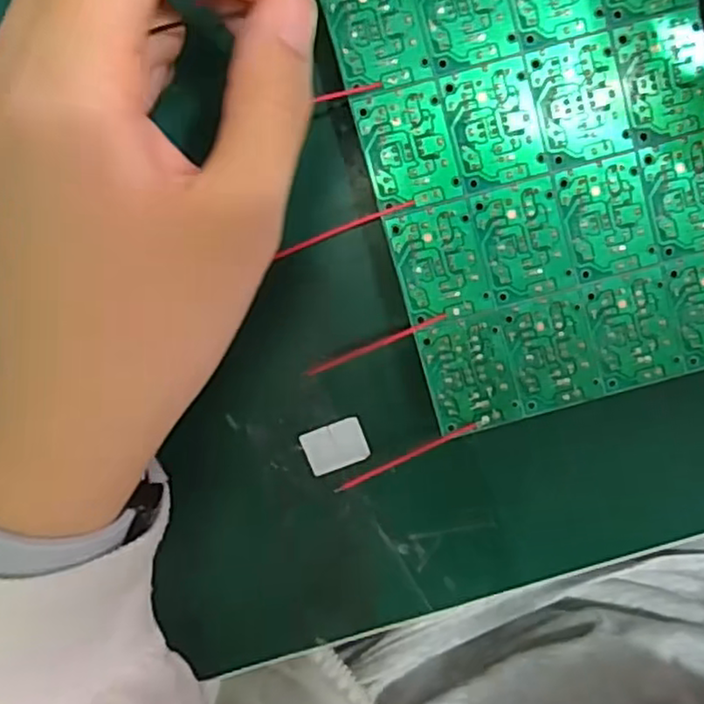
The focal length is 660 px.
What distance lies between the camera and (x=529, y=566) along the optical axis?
229mm

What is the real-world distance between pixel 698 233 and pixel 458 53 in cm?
8.9

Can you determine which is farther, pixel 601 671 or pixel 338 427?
pixel 601 671

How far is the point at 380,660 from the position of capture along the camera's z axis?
334 mm

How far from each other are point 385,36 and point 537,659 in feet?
0.867

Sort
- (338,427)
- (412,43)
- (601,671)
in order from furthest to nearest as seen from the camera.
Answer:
(601,671)
(338,427)
(412,43)

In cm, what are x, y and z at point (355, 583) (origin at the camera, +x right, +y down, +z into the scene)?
(0.2, 7.8, 23.6)

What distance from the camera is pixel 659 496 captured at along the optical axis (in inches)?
9.07

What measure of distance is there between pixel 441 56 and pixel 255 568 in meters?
0.175

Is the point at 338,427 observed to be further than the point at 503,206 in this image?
Yes

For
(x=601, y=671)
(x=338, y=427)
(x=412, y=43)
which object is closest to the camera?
(x=412, y=43)

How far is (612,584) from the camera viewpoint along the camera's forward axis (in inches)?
12.98

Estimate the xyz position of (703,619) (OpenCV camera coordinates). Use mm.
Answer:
(164, 124, 308)

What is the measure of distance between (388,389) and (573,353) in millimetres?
61

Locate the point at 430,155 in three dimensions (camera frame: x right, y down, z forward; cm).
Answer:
(2.3, -5.7, 18.6)

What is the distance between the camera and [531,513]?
0.225m

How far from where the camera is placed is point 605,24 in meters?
0.174

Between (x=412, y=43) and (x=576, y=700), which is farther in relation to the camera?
(x=576, y=700)

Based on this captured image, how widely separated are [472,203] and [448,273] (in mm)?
22

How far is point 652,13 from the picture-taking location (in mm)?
172

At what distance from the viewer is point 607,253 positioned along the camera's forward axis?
0.623ft

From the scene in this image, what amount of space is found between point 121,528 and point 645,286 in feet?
0.516

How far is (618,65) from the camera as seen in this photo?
0.579 ft
